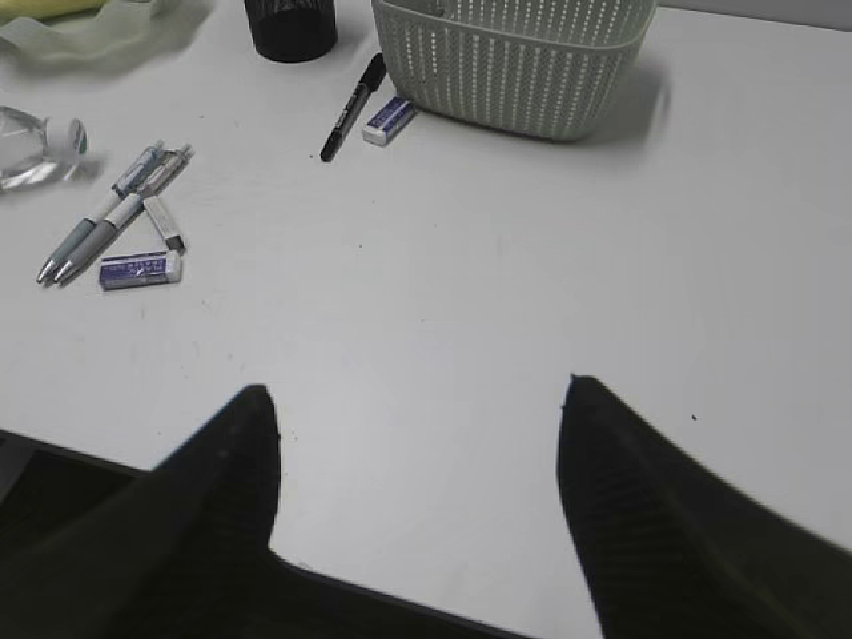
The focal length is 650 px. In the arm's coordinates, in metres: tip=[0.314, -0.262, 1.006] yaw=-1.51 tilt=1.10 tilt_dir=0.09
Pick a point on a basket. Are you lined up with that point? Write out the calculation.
Basket: pixel (527, 67)
Where the gripper would land if lowered vertically: below the image
Error right in the image ~ 0.072 m
Error up in the image ~ 0.354 m
Image right, in the arm's axes = (cos(yaw), sin(yaw)) = (cos(-1.51), sin(-1.51)) = (0.061, -0.998)
Image up, in the arm's axes = (-sin(yaw), cos(yaw)) = (0.998, 0.061)
Move = error right * image right + error up * image up = 0.072 * (0.061, -0.998) + 0.354 * (0.998, 0.061) = (0.358, -0.050) m
Target = tip + move = (0.314, -0.262) + (0.358, -0.050) = (0.672, -0.312) m
Length of the move = sqrt(0.358**2 + (-0.050)**2) = 0.361 m
Lined up (within 0.02 m)? 0.361 >= 0.02, so no
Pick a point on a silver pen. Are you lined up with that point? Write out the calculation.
Silver pen: pixel (176, 160)
Where the gripper would land if lowered vertically: below the image
Error right in the image ~ -0.192 m
Error up in the image ~ 0.338 m
Image right, in the arm's axes = (cos(yaw), sin(yaw)) = (cos(-1.51), sin(-1.51)) = (0.061, -0.998)
Image up, in the arm's axes = (-sin(yaw), cos(yaw)) = (0.998, 0.061)
Move = error right * image right + error up * image up = -0.192 * (0.061, -0.998) + 0.338 * (0.998, 0.061) = (0.326, 0.212) m
Target = tip + move = (0.314, -0.262) + (0.326, 0.212) = (0.640, -0.050) m
Length of the move = sqrt(0.326**2 + 0.212**2) = 0.389 m
Lined up (within 0.02 m)? 0.389 >= 0.02, so no
